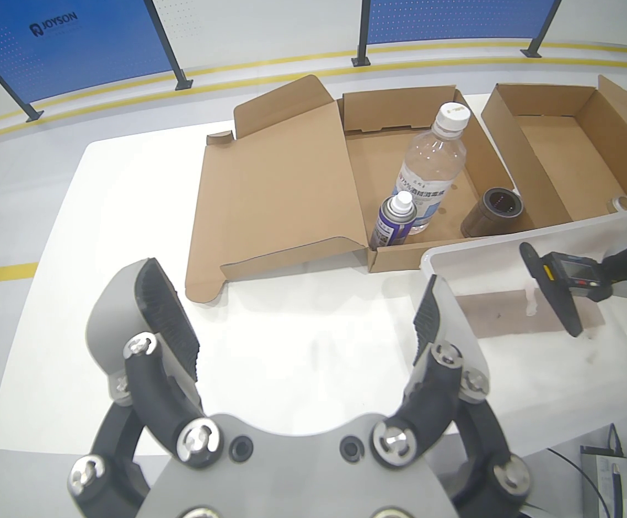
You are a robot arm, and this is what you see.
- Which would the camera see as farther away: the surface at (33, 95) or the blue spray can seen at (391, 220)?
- the surface at (33, 95)
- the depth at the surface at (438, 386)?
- 7.5 cm
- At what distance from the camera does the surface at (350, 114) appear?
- 49.2 cm
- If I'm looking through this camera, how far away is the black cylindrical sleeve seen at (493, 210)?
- 34.7 cm
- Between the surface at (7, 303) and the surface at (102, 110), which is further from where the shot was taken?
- the surface at (102, 110)
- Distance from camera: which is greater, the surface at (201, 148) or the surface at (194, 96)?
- the surface at (194, 96)
